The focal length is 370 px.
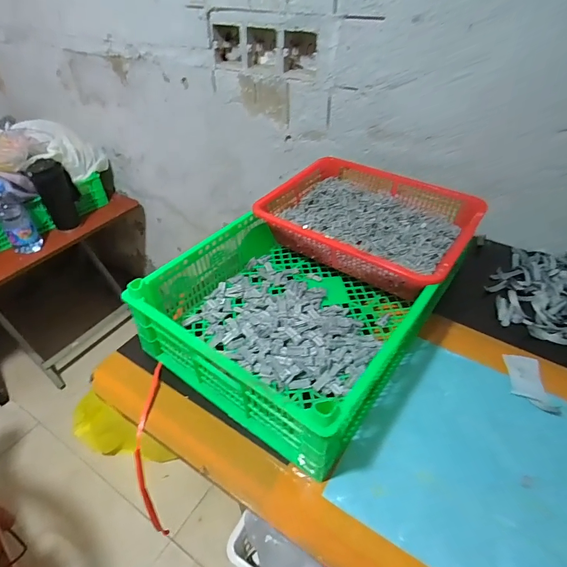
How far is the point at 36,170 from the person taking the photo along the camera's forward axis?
96.7cm

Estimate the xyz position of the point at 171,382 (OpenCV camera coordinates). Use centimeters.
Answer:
(-13.8, 12.2, 46.2)

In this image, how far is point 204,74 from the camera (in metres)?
0.850

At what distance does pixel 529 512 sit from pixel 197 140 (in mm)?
981

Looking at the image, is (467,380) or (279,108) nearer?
(467,380)

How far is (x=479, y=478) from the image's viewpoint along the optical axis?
37.4 cm

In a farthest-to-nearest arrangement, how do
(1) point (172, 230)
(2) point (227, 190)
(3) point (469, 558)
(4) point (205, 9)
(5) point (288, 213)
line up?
(1) point (172, 230) > (2) point (227, 190) > (4) point (205, 9) > (5) point (288, 213) > (3) point (469, 558)

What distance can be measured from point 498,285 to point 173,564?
98.0 centimetres

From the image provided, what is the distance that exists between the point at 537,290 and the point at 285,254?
39.8cm

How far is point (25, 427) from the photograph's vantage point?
1.223 m

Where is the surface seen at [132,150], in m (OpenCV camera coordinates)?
(-0.462, -0.406, 1.142)

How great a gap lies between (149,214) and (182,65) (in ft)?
1.766

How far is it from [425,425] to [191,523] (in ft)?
2.719

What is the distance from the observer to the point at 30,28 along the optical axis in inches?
42.20

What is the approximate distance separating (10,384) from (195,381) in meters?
1.245

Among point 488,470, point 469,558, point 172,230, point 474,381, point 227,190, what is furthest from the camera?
point 172,230

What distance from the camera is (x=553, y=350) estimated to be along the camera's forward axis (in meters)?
0.511

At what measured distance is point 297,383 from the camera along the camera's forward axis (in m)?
0.442

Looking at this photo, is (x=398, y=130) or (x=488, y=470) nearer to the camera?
(x=488, y=470)

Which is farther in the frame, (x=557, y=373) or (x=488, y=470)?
(x=557, y=373)

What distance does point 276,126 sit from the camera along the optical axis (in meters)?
0.821

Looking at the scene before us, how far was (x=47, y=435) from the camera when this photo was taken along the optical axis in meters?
1.200

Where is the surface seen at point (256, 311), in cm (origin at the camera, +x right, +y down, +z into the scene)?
(-3.7, 3.9, 52.1)
